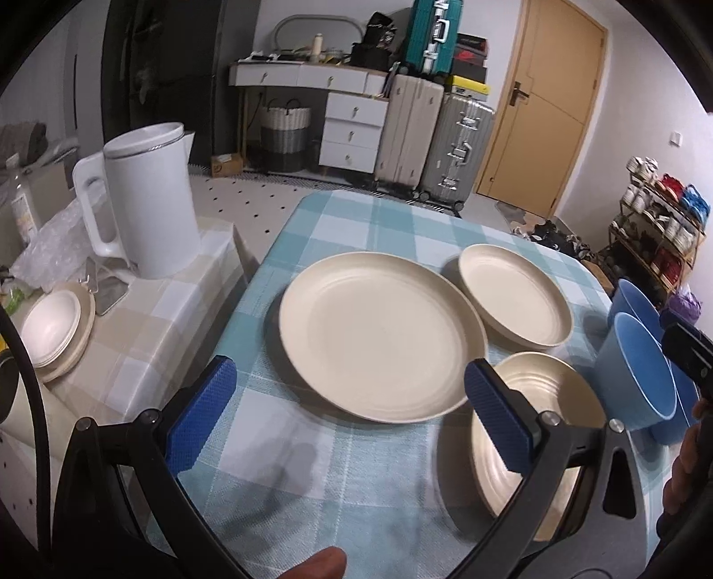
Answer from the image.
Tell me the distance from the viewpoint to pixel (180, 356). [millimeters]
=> It's about 382 mm away.
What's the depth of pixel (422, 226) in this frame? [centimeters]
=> Looks like 49.7 cm.
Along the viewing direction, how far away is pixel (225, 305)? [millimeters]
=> Depth: 541 mm.
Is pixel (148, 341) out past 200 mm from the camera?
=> yes
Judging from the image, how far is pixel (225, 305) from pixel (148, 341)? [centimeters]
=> Roughly 22.8 cm.
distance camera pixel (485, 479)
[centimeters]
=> The depth is 16.1 cm.
